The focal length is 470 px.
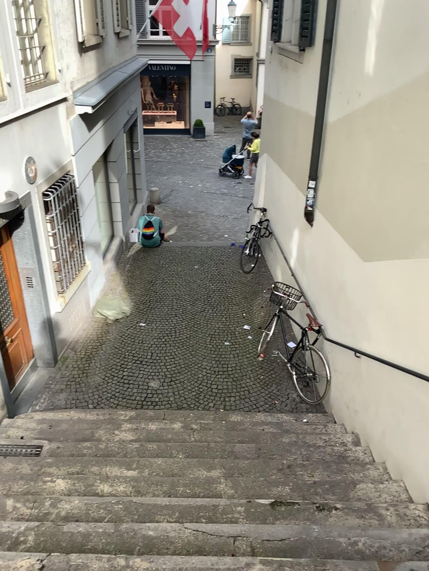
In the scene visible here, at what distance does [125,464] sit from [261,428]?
1462mm

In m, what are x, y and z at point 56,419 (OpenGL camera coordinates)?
(-1.56, -1.39, -4.69)

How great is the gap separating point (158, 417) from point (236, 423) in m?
0.80

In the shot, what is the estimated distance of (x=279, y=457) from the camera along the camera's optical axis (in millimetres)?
3934

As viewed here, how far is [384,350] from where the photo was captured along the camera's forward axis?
399 centimetres

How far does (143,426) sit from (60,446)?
32.6 inches

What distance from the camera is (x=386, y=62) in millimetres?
3723

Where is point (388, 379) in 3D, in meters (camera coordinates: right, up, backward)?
(1.43, -0.82, -3.88)

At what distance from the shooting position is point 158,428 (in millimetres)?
4527

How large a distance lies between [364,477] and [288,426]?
118cm

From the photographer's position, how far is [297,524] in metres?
2.84

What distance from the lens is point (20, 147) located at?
4.69 meters

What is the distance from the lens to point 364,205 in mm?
4242

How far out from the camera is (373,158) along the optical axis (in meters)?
4.04

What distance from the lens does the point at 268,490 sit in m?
3.33

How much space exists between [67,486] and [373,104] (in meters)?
3.79

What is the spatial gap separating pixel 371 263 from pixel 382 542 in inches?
90.0

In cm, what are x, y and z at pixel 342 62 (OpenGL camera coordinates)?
(125, 212, -464)
